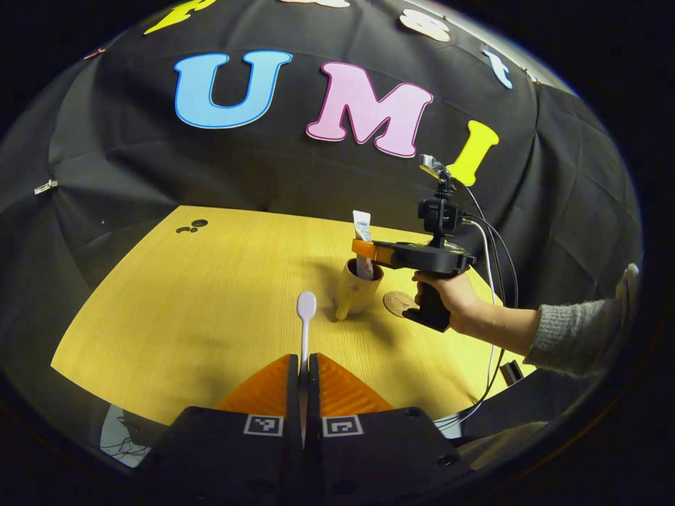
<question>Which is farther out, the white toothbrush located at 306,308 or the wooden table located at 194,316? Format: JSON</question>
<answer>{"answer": "wooden table"}</answer>
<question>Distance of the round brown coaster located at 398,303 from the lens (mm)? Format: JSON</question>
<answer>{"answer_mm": 501}</answer>
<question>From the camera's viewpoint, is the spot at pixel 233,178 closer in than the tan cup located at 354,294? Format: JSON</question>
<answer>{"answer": false}</answer>
